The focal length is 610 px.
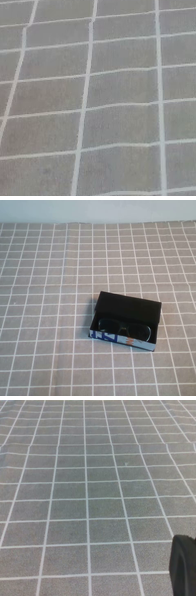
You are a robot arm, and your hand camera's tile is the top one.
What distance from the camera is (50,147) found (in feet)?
1.18

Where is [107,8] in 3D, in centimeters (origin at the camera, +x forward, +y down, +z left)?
(48.9, -7.0, -0.8)

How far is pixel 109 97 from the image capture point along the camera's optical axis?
1.286 ft

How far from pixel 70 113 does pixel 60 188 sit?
6.6 cm

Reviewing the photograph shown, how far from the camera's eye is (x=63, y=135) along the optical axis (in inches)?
14.45

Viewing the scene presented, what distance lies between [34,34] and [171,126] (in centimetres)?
15.6

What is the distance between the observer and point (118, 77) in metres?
0.41

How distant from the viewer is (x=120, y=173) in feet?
1.09

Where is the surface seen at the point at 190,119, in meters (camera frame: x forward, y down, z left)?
(0.361, 0.013, -0.055)

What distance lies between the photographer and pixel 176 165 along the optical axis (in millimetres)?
331

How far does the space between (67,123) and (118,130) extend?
34 millimetres

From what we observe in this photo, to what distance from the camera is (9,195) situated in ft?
1.09

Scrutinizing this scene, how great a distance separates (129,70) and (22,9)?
0.433 feet

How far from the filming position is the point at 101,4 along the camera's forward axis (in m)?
0.50

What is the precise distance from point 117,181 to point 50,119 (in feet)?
0.24

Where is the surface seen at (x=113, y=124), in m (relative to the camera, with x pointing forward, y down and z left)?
(0.369, 0.016, -0.009)

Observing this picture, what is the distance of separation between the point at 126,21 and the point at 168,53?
0.06 m

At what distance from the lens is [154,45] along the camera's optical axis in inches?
17.16
